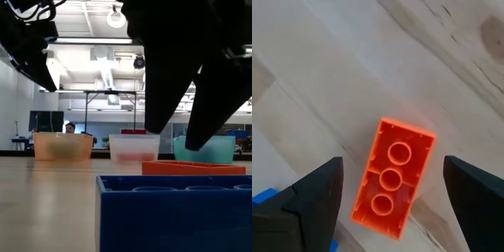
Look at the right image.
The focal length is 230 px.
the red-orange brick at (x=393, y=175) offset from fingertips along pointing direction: 15 millimetres.
